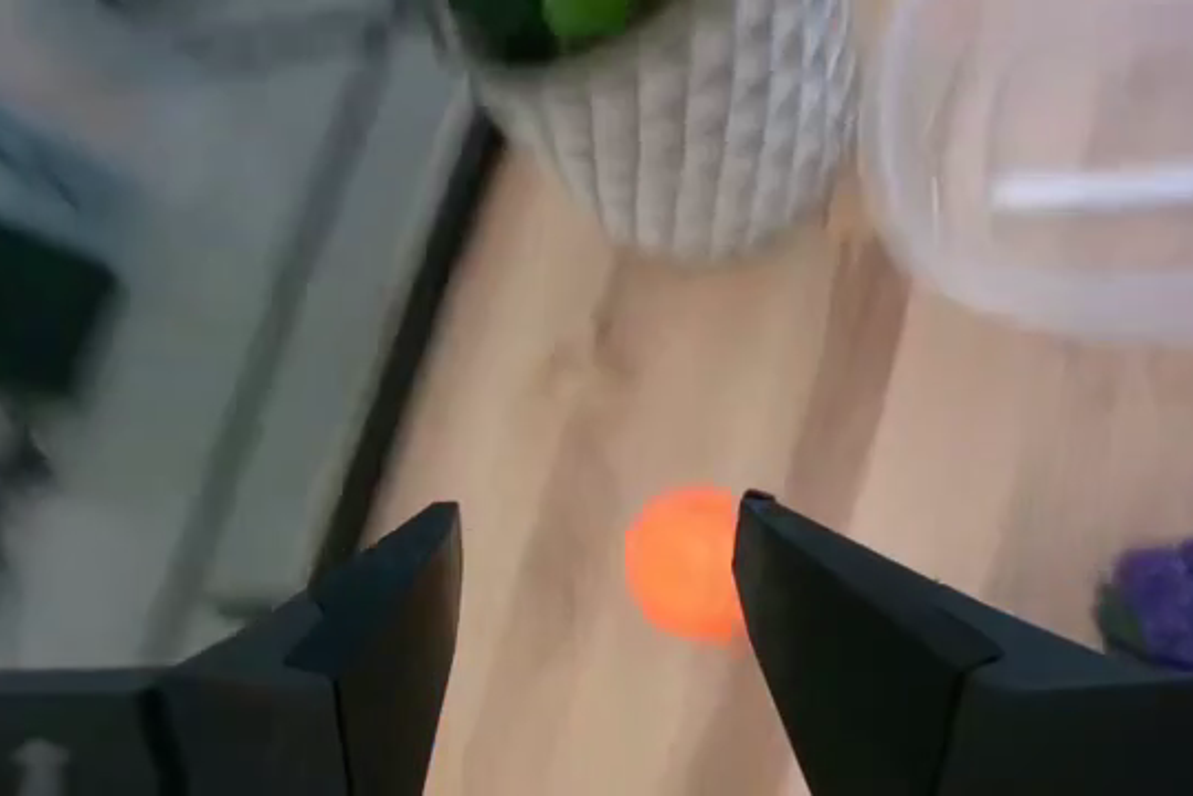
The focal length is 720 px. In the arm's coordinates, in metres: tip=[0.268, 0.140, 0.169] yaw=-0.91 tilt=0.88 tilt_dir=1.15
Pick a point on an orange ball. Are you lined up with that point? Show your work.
Orange ball: at (683, 529)
Where the gripper would land if lowered vertically: (812, 630)
Error right in the picture: about -0.031 m
Error up in the picture: about 0.032 m
Picture right, in the arm's axes = (cos(yaw), sin(yaw)) = (cos(-0.91), sin(-0.91)) = (0.614, -0.790)
Picture up, in the arm's axes = (-sin(yaw), cos(yaw)) = (0.790, 0.614)
Move = error right * picture right + error up * picture up = -0.031 * (0.614, -0.790) + 0.032 * (0.790, 0.614) = (0.006, 0.044) m
New position = tip + move = (0.268, 0.140) + (0.006, 0.044) = (0.274, 0.184) m
Distance to move = sqrt(0.006^2 + 0.044^2) = 0.044 m
Lined up (within 0.02 m)? 0.044 >= 0.02, so no
